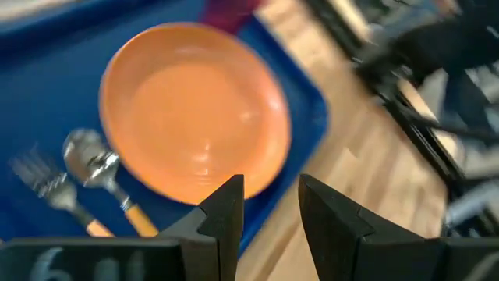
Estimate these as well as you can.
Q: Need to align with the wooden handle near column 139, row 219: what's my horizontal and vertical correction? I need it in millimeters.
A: left: 133 millimetres; down: 117 millimetres
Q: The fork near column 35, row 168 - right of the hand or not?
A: no
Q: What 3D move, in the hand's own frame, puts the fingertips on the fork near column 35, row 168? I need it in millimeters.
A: left: 224 millimetres; down: 53 millimetres; forward: 126 millimetres
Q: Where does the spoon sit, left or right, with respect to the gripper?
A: left
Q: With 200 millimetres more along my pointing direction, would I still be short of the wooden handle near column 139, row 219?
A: no
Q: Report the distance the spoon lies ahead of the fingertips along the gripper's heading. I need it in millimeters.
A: 153 millimetres
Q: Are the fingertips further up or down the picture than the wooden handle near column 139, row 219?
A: up
